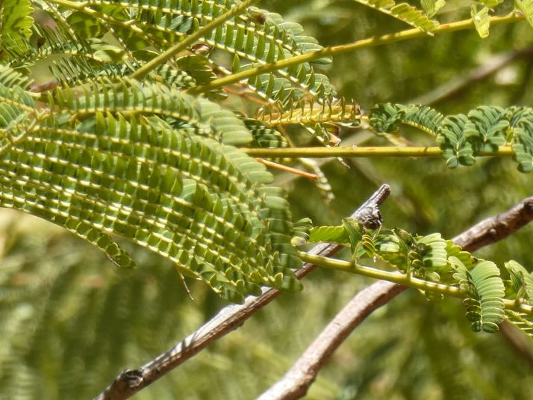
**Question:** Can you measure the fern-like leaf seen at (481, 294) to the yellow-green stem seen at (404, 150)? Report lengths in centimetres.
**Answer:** I get 3.8cm.

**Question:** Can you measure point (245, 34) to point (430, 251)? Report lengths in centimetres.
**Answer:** I get 7.2cm.

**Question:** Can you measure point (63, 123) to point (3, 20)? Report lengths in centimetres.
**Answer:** I get 4.0cm.

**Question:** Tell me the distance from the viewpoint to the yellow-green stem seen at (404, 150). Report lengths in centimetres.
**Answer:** The yellow-green stem seen at (404, 150) sits about 31.5cm away.

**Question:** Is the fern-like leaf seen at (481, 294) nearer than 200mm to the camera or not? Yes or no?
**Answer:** No

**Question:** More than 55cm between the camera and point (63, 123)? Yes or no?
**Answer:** No

